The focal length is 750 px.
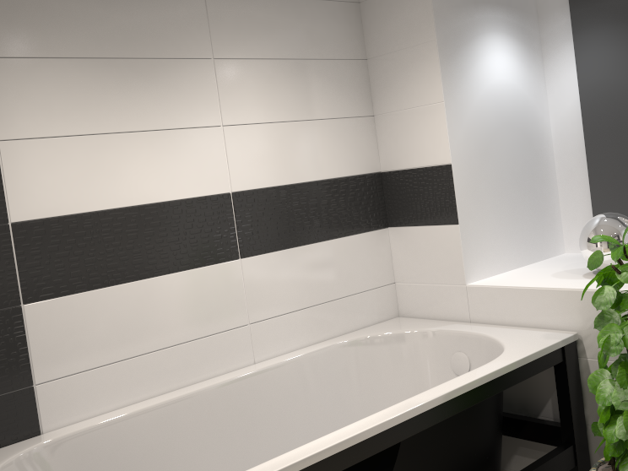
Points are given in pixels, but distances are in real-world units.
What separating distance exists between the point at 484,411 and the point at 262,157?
1.39 meters

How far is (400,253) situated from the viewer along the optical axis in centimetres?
369

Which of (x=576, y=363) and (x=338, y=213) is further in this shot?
(x=338, y=213)

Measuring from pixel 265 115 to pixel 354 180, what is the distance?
22.9 inches

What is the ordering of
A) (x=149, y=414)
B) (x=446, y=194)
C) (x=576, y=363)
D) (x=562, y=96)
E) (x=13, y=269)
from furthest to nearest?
(x=562, y=96) > (x=446, y=194) > (x=576, y=363) > (x=149, y=414) > (x=13, y=269)

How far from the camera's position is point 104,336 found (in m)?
2.78

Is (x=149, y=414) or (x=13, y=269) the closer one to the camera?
(x=13, y=269)

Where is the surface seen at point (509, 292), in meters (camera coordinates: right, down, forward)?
(0.85, 0.25, 3.22)

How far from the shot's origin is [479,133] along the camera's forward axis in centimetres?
349

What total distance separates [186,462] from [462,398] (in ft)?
3.52

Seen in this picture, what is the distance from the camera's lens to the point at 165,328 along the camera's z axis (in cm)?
294

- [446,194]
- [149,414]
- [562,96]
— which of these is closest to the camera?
[149,414]

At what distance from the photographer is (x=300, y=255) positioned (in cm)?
337

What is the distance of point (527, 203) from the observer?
3.73 metres

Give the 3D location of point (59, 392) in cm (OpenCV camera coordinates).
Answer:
(-89, 55, 267)

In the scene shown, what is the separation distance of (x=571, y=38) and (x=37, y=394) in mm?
2935

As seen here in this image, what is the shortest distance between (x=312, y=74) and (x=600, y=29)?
143 cm

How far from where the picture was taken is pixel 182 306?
2984 millimetres

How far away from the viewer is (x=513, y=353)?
9.19 feet

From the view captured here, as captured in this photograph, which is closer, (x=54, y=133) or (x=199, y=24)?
(x=54, y=133)

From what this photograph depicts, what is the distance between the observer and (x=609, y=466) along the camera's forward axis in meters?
2.70

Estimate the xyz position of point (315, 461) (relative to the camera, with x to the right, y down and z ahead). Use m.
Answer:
(0.00, 0.62, 2.09)

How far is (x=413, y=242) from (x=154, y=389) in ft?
4.63
